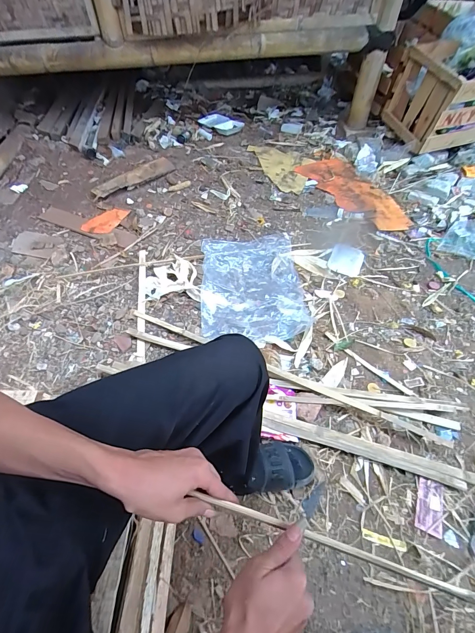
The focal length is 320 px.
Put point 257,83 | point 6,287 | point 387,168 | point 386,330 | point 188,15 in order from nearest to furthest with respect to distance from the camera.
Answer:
point 386,330 → point 6,287 → point 188,15 → point 387,168 → point 257,83

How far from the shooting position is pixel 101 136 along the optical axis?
69.74 inches

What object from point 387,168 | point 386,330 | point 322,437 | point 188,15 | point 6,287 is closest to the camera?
point 322,437

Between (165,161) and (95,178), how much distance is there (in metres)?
0.37

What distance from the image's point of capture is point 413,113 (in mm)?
1531

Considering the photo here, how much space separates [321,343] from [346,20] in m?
1.45

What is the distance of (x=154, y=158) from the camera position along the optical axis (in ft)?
5.62

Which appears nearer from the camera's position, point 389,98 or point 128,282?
point 128,282

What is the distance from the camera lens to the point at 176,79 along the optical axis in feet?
6.63

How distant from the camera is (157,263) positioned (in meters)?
1.21

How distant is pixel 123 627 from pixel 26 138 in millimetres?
2119

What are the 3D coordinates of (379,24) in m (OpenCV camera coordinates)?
(0.651, -1.342, 1.453)

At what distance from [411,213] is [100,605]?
1.61 m

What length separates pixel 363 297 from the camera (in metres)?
1.12

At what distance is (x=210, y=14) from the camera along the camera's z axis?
1.23 m

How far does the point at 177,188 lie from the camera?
1559 mm

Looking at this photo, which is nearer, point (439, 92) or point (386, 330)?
point (386, 330)

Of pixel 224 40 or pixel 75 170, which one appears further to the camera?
pixel 75 170

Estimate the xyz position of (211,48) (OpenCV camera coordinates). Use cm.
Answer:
(-11.4, -117.3, 138.6)

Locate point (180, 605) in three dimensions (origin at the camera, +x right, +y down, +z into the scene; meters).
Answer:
(-0.112, 0.565, 0.619)

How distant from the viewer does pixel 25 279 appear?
117.9 centimetres

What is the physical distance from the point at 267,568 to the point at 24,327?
3.434 feet

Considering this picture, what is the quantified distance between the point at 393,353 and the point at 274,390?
412mm
